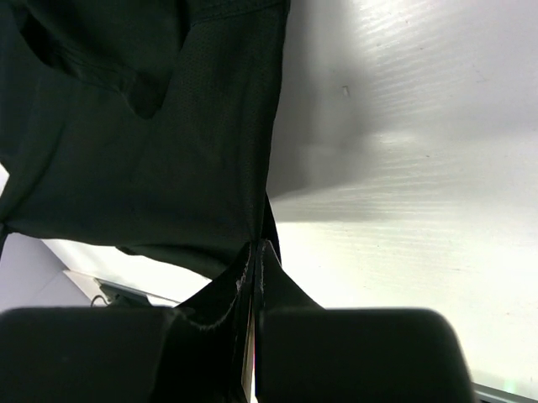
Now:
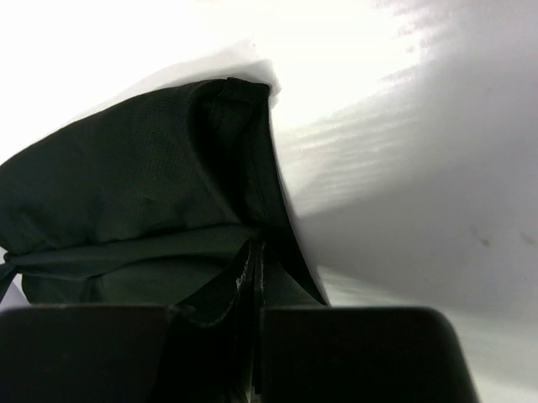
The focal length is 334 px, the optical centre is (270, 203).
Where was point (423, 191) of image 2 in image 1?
out of view
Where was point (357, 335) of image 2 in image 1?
on the gripper
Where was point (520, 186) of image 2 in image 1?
out of view
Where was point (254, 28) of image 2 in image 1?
out of view
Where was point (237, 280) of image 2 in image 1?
on the gripper
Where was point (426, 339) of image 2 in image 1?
on the gripper
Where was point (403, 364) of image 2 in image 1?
on the gripper
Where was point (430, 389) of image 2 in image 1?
on the gripper
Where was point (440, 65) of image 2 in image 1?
out of view
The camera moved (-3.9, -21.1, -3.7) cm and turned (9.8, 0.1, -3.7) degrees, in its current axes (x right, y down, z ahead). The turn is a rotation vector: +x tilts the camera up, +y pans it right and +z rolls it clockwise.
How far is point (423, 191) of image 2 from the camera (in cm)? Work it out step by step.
Same point in image 1: out of view, so can't triangulate
Depth: about 10.2 cm
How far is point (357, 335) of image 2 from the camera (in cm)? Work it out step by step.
Same point in image 1: it moves with the camera, so can't triangulate
Depth: about 3.2 cm
